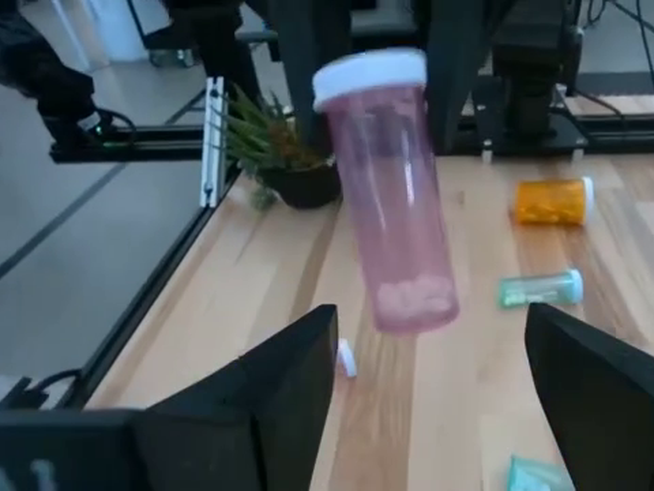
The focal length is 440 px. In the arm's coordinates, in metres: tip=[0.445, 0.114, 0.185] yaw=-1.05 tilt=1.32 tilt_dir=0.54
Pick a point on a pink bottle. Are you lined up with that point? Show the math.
Pink bottle: pixel (369, 83)
Where the gripper would land if lowered straight down: (435, 325)
Error right in the image ≈ -0.011 m
Error up in the image ≈ 0.023 m
Image right, in the arm's axes = (cos(yaw), sin(yaw)) = (cos(-1.05), sin(-1.05)) = (0.498, -0.867)
Image up, in the arm's axes = (-sin(yaw), cos(yaw)) = (0.867, 0.498)
Move = error right × image right + error up × image up = -0.011 × (0.498, -0.867) + 0.023 × (0.867, 0.498) = (0.014, 0.021) m
Target = tip + move = (0.445, 0.114) + (0.014, 0.021) = (0.459, 0.135) m
Length of the move = √(0.014² + 0.021²) = 0.025 m
Lined up (within 0.02 m)? 0.025 ≥ 0.02, so no
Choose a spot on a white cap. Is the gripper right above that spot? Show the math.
White cap: pixel (391, 67)
Where the gripper would land if lowered straight down: (435, 325)
Error right in the image ≈ -0.005 m
Error up in the image ≈ 0.025 m
Image right, in the arm's axes = (cos(yaw), sin(yaw)) = (cos(-1.05), sin(-1.05)) = (0.498, -0.867)
Image up, in the arm's axes = (-sin(yaw), cos(yaw)) = (0.867, 0.498)
Move = error right × image right + error up × image up = -0.005 × (0.498, -0.867) + 0.025 × (0.867, 0.498) = (0.019, 0.017) m
Target = tip + move = (0.445, 0.114) + (0.019, 0.017) = (0.464, 0.131) m
Length of the move = √(0.019² + 0.017²) = 0.025 m
Lined up (within 0.02 m)? 0.025 ≥ 0.02, so no
